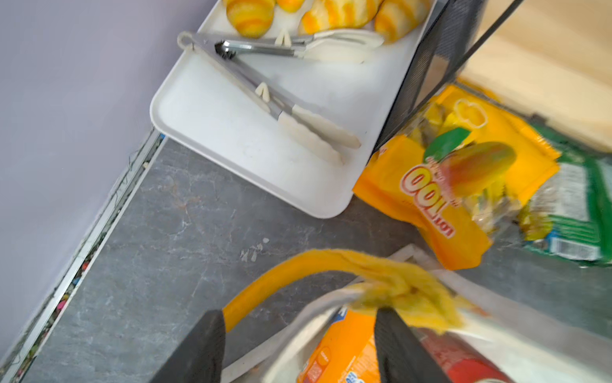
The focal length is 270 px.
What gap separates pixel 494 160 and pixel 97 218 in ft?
1.461

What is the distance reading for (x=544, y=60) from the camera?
0.615 feet

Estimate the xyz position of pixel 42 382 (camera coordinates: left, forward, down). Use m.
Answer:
(0.270, 0.272, 0.181)

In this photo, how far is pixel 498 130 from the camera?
268 millimetres

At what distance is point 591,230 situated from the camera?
282 mm

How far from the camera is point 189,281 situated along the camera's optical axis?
30.0 cm

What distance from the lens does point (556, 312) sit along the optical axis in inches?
12.98

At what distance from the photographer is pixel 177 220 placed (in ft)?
1.014

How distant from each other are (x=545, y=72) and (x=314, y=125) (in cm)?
20.1

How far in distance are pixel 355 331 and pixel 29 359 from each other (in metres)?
0.339

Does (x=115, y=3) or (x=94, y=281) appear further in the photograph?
(x=94, y=281)

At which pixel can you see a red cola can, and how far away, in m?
(463, 366), 0.215 m

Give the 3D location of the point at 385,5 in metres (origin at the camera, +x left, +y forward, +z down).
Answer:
(-0.106, 0.346, -0.233)

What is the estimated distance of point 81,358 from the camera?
0.278 m

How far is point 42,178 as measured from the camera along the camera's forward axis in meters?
0.245

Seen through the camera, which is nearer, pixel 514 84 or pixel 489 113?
pixel 514 84

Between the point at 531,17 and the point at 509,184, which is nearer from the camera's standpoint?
the point at 531,17

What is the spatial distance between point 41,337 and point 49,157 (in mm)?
183
